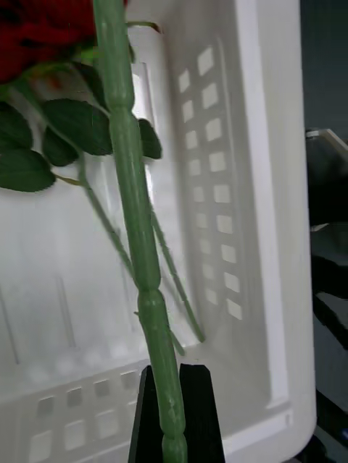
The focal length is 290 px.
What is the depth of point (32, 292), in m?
0.25
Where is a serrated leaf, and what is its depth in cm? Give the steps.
Position in the image: (22, 169)
Opposite edges: (27, 149), (27, 191)
Span in the image = 191 − 149 = 42 px
Actual span ≈ 3.3 cm
Distance from the camera = focal length × actual span ÷ span in the image = 290 × 3.3 ÷ 42 = 22.8 cm
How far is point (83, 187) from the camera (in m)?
0.25
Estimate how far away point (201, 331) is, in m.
0.30
